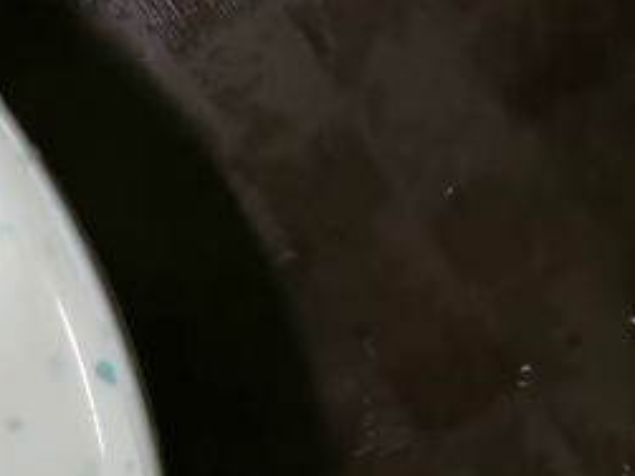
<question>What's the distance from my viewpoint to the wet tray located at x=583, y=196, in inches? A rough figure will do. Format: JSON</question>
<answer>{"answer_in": 3}</answer>
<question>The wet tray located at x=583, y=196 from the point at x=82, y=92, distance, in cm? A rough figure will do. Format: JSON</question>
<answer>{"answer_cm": 5}</answer>
